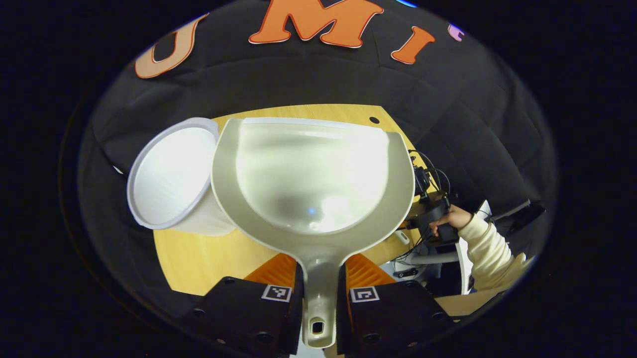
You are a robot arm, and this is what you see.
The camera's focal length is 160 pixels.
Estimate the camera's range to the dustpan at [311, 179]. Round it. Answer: 7 in
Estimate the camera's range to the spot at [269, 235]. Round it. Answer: 5 in
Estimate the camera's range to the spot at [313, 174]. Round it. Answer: 7 in
